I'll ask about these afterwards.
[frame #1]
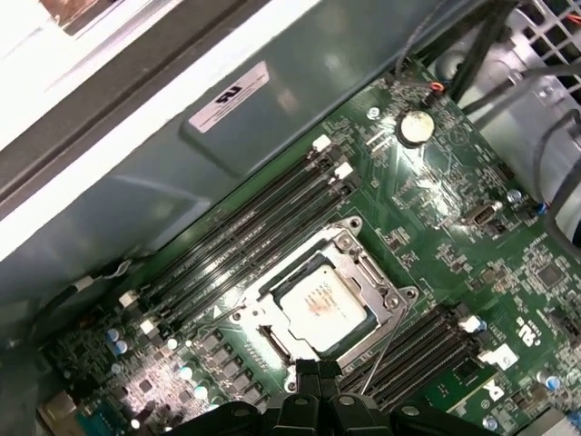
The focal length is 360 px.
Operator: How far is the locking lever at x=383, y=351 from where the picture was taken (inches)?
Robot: 8.7
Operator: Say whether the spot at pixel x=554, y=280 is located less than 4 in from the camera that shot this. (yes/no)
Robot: no
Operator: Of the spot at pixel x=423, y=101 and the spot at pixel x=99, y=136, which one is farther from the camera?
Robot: spot at pixel x=423, y=101
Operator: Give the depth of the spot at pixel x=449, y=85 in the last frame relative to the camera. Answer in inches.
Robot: 9.2
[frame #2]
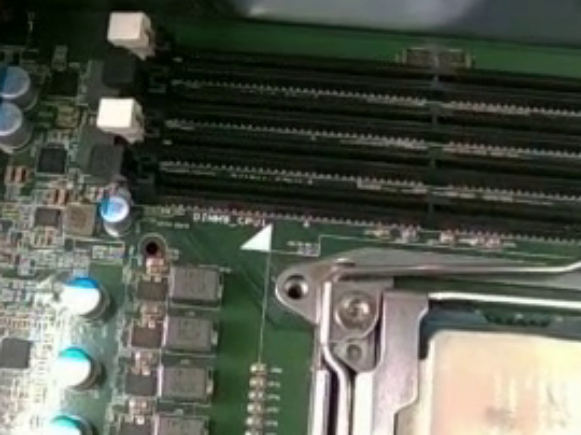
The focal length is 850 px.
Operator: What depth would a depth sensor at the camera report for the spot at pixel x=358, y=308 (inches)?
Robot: 7.0
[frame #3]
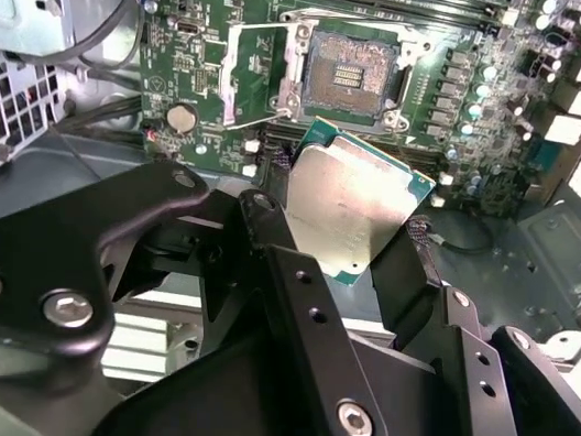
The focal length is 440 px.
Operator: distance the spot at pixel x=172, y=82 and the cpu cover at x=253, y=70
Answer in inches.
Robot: 2.3
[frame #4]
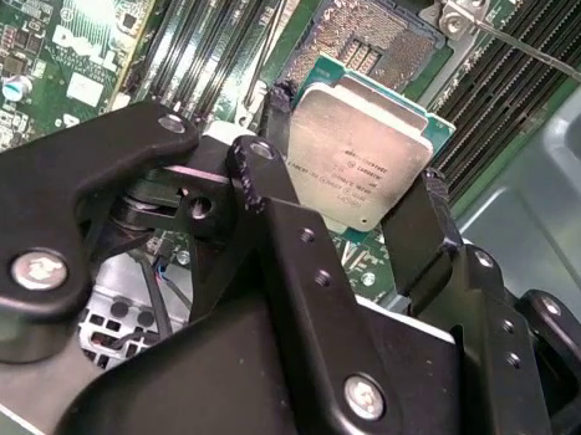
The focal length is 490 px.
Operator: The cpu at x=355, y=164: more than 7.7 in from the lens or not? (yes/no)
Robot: no
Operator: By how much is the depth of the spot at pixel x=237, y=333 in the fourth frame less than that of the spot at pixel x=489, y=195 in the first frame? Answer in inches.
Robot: 5.9
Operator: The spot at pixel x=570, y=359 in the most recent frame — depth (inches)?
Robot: 4.0
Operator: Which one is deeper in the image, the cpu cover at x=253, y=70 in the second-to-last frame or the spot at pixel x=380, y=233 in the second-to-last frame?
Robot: cpu cover at x=253, y=70 in the second-to-last frame
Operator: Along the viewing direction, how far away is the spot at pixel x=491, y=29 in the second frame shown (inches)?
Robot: 7.9
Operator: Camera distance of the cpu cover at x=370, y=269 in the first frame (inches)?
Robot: 8.5
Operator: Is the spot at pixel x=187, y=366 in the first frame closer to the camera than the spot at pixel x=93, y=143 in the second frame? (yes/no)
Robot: no
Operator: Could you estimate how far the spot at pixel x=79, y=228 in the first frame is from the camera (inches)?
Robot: 5.2
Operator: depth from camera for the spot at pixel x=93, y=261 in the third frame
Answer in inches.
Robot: 2.8
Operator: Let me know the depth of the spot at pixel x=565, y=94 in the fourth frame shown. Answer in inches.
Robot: 8.2
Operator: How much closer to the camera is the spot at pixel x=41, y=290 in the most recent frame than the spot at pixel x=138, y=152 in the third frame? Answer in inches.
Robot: 11.6
